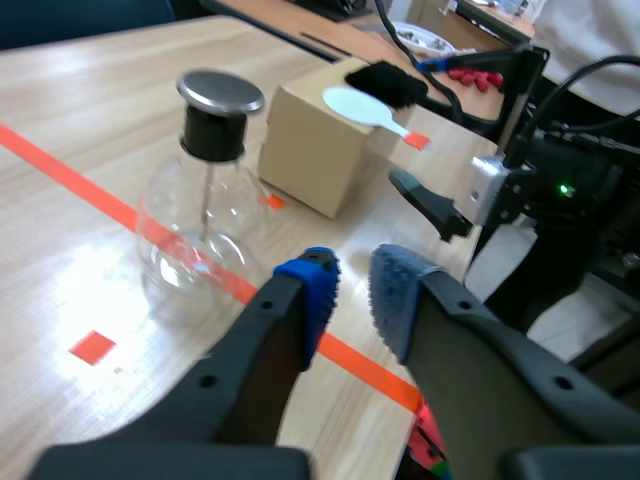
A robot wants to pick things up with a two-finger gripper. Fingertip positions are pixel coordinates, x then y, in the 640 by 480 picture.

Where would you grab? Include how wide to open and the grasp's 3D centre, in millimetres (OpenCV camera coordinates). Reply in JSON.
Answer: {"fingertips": [[157, 134], [275, 150]], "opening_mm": 70, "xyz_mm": [-63, -64, 237]}

